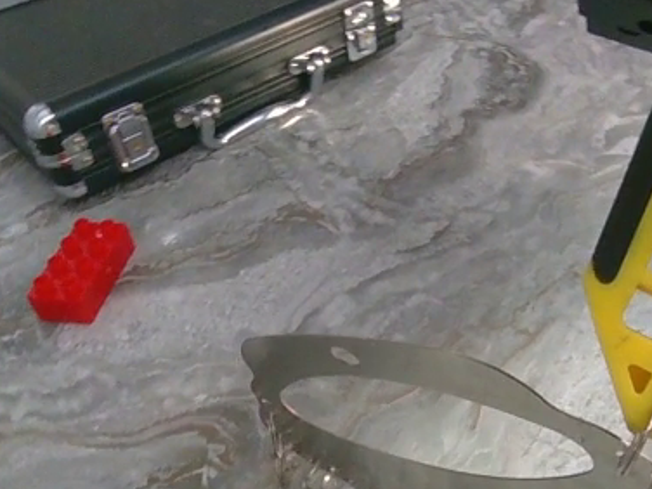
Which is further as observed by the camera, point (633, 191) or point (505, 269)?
point (505, 269)

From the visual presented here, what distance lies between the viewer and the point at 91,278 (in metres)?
0.376

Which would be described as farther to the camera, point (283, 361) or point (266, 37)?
point (266, 37)

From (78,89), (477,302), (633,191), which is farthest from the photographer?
(78,89)

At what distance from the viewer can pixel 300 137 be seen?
19.33 inches

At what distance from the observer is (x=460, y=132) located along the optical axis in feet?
1.558

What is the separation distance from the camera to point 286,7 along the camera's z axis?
1.625ft

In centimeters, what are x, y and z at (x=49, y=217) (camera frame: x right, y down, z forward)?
(-17.8, -1.7, 45.4)

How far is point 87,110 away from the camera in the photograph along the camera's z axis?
42.4 centimetres

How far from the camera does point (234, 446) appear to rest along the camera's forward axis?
0.303 meters

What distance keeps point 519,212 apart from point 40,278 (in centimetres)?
27.2

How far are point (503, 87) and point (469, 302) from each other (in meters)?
0.227

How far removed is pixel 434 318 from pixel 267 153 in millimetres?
193

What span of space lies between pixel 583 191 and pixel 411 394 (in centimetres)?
18.5

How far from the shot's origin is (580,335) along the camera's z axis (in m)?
0.327

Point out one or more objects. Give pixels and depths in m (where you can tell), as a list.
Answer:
- black case (181, 40): 0.470 m
- keyring (415, 427)

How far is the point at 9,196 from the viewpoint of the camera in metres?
0.476

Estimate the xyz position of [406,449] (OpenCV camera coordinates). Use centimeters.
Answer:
(3.5, 9.0, 29.1)
